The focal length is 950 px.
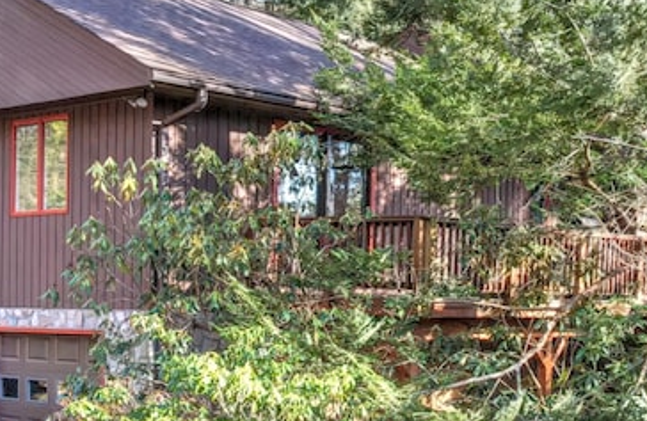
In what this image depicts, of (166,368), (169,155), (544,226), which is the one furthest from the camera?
(169,155)

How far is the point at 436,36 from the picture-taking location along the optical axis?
8362mm

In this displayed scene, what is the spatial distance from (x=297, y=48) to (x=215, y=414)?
8.73m

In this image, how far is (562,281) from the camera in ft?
32.5

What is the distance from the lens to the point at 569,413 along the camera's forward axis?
22.9 ft

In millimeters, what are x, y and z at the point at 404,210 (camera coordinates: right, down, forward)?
(1177, 1, 13894)

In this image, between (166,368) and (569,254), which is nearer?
(166,368)

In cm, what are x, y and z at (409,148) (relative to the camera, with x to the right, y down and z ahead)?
(74, -53, 820)

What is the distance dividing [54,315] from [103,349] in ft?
8.72

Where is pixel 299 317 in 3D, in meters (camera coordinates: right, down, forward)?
(-0.22, 0.97, 8.67)

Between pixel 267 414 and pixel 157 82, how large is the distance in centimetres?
456

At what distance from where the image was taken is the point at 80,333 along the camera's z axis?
1152 cm

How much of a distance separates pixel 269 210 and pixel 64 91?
3231 millimetres

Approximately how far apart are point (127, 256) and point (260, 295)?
2.27m

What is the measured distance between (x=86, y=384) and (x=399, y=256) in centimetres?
337

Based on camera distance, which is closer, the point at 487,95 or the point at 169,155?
the point at 487,95

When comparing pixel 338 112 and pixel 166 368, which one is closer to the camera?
pixel 166 368

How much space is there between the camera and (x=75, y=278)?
32.0 ft

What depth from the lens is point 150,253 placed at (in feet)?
31.1

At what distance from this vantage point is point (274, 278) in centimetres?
953

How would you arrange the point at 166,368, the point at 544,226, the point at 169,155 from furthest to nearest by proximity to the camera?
the point at 169,155
the point at 544,226
the point at 166,368

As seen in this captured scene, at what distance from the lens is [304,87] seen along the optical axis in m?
12.4

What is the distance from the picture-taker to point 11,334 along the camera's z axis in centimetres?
1260
